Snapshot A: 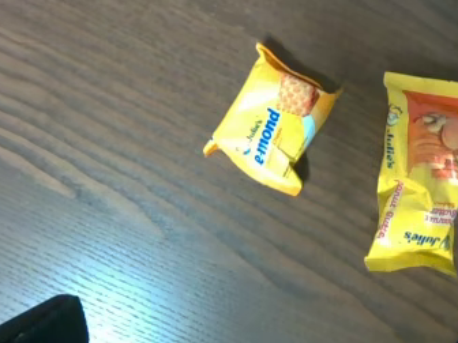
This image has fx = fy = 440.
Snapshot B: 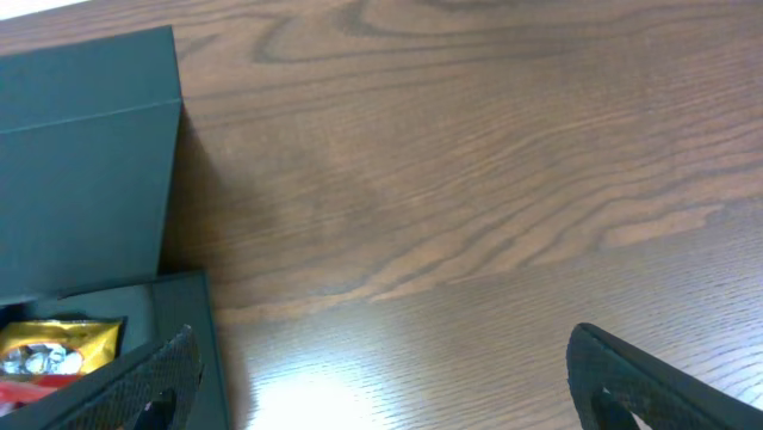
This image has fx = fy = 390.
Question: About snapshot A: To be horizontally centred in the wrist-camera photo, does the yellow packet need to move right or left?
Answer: Left.

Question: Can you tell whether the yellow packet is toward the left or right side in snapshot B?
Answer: Left.

